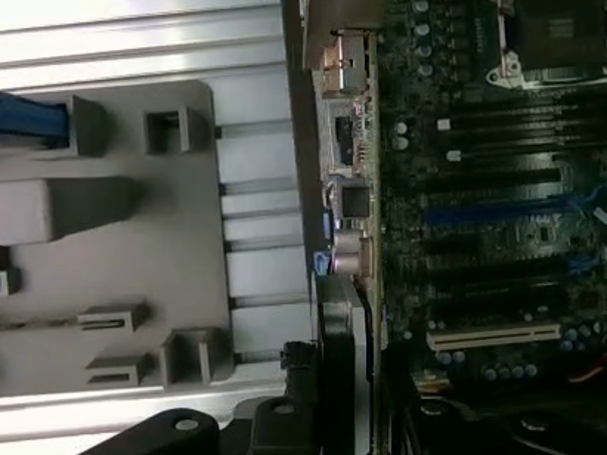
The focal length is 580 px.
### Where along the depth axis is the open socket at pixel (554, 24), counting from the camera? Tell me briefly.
The depth is 14.5 inches.

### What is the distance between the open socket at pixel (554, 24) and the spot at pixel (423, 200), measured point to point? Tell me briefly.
approx 5.6 inches

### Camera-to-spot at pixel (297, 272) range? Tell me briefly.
The camera is 16.1 inches from the spot at pixel (297, 272).

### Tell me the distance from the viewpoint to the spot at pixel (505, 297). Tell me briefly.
Its depth is about 15.3 inches.

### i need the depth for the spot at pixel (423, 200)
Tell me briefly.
Looks like 15.0 inches.

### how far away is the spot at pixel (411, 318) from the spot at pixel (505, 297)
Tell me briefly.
Roughly 2.5 inches.

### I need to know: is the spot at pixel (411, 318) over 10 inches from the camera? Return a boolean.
true

